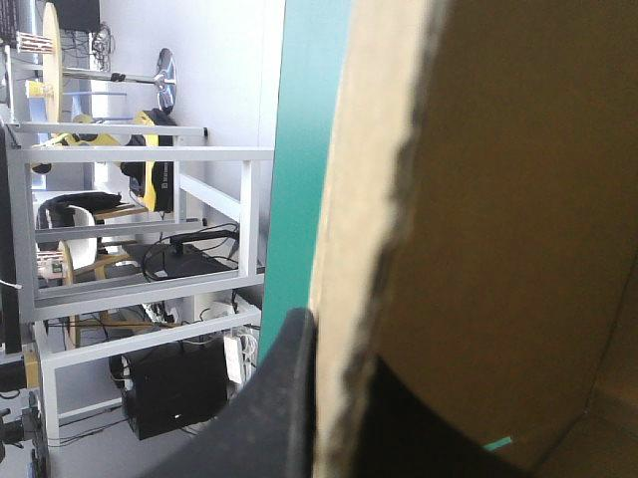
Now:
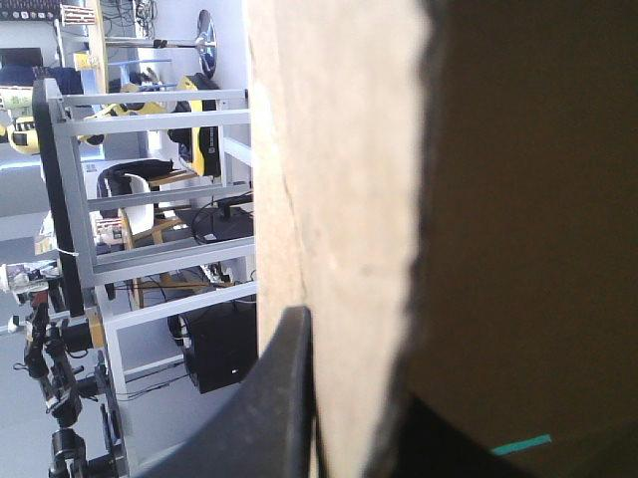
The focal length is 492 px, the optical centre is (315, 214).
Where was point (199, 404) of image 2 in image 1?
[137, 452]
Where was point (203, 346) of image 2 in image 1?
[146, 388]
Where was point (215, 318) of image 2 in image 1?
[160, 358]
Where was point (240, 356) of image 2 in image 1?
[185, 399]
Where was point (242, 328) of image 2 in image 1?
[188, 369]
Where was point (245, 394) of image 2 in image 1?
on the gripper
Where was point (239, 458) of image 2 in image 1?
on the gripper
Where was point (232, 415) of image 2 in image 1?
on the gripper
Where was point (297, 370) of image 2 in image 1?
on the gripper
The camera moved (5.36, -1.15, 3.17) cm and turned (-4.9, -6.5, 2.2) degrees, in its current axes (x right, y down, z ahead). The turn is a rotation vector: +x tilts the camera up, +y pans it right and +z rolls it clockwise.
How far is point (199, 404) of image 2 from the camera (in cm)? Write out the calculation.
Match in image 1: (137, 452)
Lens distortion: small
Corrected for the turn = (137, 452) rotated by (4.9, 6.5, -2.2) degrees = (211, 401)
Parallax in x = 211 − 199 = 12 px
Pixels from centre = 211 − 315 = -104 px
Depth = (focal length × move right − pixels from centre × move ahead) ÷ parallax = (492 × 5.36 − (-104) × 3.17) ÷ 12 = (2637.12 − (-329.68)) ÷ 12 = 2966.8 ÷ 12 = 247.2 cm
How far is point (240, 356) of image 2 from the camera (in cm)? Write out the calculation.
Match in image 1: (185, 399)
Lens distortion: small
Corrected for the turn = (185, 399) rotated by (4.9, 6.5, -2.2) degrees = (252, 352)
Parallax in x = 252 − 240 = 12 px
Pixels from centre = 252 − 315 = -63 px
Depth = (focal length × move right − pixels from centre × move ahead) ÷ parallax = (492 × 5.36 − (-63) × 3.17) ÷ 12 = (2637.12 − (-199.71)) ÷ 12 = 2836.83 ÷ 12 = 236.4 cm
